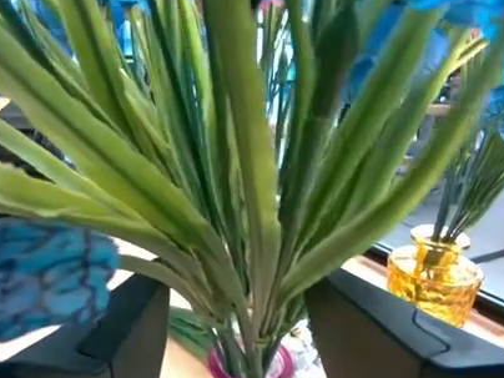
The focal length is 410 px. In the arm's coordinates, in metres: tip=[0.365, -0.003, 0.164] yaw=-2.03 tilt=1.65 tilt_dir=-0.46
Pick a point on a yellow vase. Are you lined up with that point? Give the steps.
Yellow vase: at (433, 276)
Going straight down, the gripper lands at: (246, 310)
Gap right in the image ≈ 0.174 m
Gap up in the image ≈ 0.203 m
Image right, in the arm's axes = (cos(yaw), sin(yaw)) = (cos(-2.03), sin(-2.03)) = (-0.443, -0.896)
Image up, in the arm's axes = (-sin(yaw), cos(yaw)) = (0.896, -0.443)
Move = gap right × image right + gap up × image up = 0.174 × (-0.443, -0.896) + 0.203 × (0.896, -0.443) = (0.105, -0.246) m
Goal = tip + move = (0.365, -0.003) + (0.105, -0.246) = (0.470, -0.249) m
Distance to move = √(0.105² + (-0.246)²) = 0.267 m
Lined up (within 0.02 m)? 0.267 ≥ 0.02, so no
